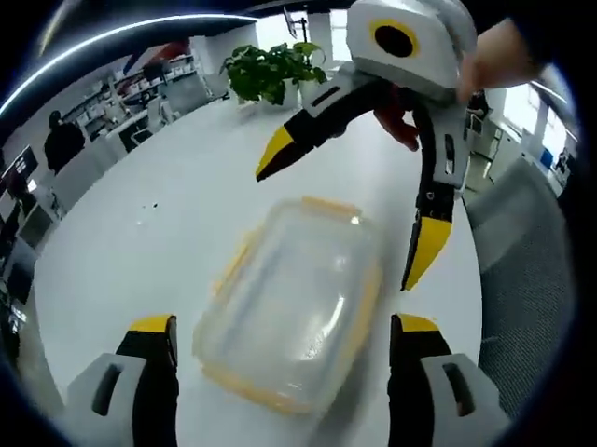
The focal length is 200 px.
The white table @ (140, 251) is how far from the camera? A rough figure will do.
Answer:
It's roughly 258 mm from the lens.
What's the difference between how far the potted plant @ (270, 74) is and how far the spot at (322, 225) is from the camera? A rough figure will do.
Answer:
Around 238 mm, I think.
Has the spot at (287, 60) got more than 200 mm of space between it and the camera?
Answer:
yes
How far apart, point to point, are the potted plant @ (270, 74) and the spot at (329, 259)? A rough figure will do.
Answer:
Roughly 614 mm.
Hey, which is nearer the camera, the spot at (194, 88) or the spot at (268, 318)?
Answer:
Looks like the spot at (268, 318).
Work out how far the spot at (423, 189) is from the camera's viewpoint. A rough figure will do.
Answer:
Looks like 104 mm.
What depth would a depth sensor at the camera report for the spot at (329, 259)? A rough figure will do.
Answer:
Somewhere near 233 mm.
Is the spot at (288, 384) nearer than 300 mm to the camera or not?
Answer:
yes
